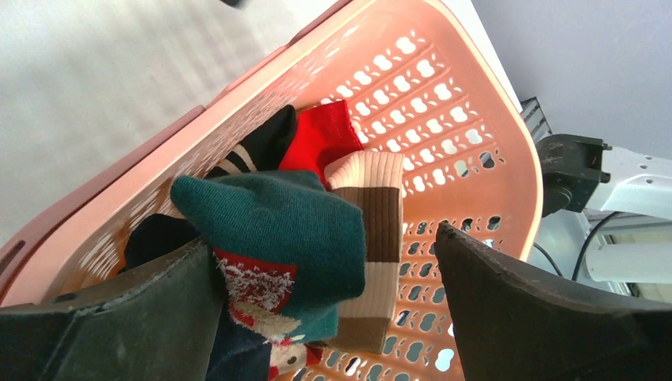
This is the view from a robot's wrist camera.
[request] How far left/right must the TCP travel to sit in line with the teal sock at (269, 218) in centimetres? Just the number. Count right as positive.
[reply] -2.0
